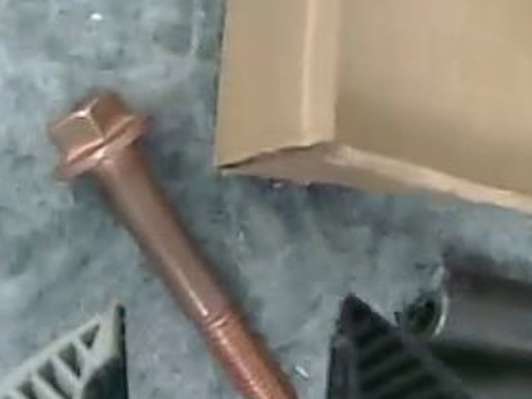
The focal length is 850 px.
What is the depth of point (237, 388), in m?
0.17
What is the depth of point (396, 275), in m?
0.18
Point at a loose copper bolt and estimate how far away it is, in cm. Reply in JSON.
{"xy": [173, 254], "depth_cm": 16.0}
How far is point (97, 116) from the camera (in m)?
0.15
